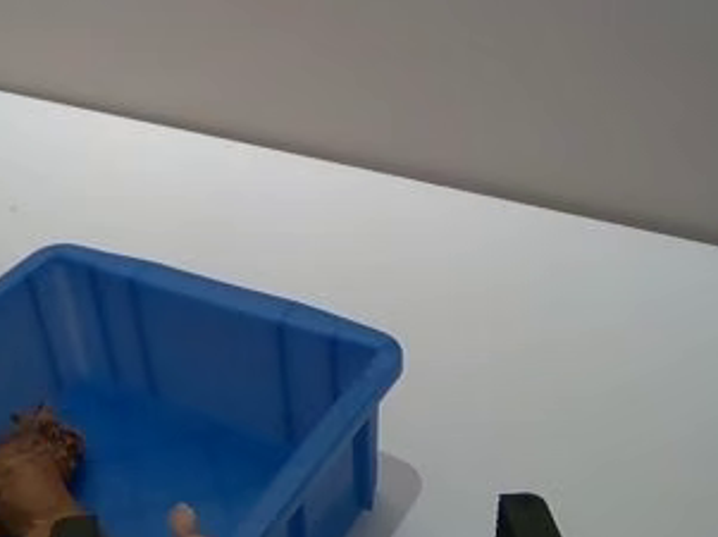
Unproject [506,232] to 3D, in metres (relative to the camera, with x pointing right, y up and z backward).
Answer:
(0.081, 0.020, -0.535)

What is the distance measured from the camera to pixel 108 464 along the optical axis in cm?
39.0

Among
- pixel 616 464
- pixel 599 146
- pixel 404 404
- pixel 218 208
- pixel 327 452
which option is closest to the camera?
pixel 327 452

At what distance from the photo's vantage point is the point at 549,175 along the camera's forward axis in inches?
21.89

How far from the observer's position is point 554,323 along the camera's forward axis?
46.9 cm

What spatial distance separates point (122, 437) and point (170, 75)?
32.5 cm

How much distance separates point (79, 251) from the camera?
404mm

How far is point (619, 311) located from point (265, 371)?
0.19m

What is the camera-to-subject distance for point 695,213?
523 mm

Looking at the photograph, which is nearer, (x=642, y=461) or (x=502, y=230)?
(x=642, y=461)

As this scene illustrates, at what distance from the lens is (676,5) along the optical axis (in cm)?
47.5

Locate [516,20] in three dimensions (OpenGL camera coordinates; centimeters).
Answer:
(8.4, 13.4, -51.8)

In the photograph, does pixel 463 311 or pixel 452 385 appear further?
pixel 463 311

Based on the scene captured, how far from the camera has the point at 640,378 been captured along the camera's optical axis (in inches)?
17.13

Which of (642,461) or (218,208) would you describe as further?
(218,208)

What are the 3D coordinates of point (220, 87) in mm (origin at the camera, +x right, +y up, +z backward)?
(-94, 123, -635)

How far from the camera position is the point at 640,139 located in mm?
518

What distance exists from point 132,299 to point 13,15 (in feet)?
1.29

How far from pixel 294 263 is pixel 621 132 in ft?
0.62

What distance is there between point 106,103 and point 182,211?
168 millimetres

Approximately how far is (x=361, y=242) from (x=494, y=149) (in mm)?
100

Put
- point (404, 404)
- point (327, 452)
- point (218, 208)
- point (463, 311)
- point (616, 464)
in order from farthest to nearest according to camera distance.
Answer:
point (218, 208) → point (463, 311) → point (404, 404) → point (616, 464) → point (327, 452)

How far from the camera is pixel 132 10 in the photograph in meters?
0.64
